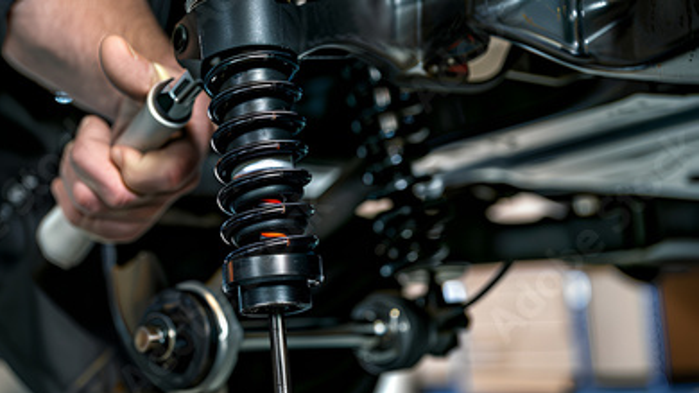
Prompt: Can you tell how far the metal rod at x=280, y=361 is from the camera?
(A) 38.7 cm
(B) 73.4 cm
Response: B

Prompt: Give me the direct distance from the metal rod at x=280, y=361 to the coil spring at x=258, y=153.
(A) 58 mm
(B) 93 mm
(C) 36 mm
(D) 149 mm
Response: D

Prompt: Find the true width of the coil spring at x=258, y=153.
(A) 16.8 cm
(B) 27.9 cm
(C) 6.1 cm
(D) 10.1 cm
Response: C

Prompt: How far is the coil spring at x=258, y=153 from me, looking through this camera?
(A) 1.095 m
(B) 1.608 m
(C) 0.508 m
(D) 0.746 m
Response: D

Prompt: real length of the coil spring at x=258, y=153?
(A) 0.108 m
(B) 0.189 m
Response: B

